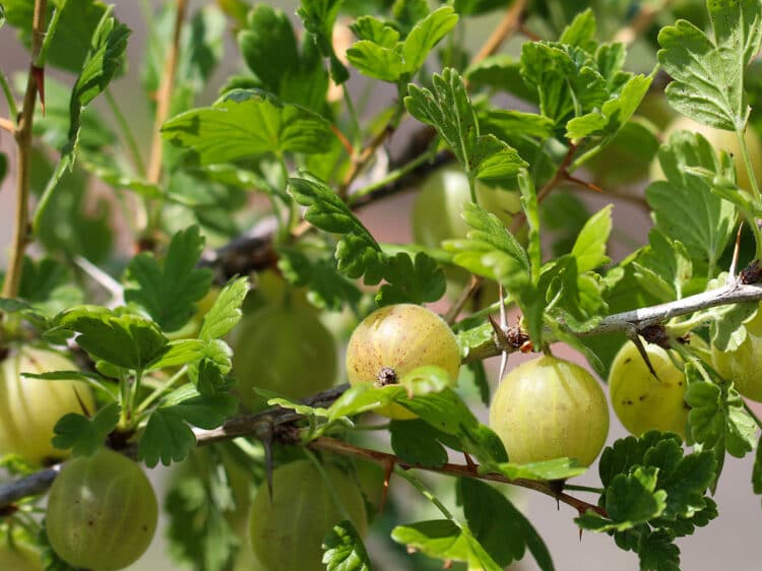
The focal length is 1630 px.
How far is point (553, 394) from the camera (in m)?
0.221
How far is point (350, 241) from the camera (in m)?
0.226
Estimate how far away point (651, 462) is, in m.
0.222
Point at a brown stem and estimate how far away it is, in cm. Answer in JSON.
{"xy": [455, 472], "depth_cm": 22.9}
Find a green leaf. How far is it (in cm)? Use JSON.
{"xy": [87, 92], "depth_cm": 23.0}
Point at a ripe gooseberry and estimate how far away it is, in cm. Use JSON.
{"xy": [301, 520], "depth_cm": 24.2}
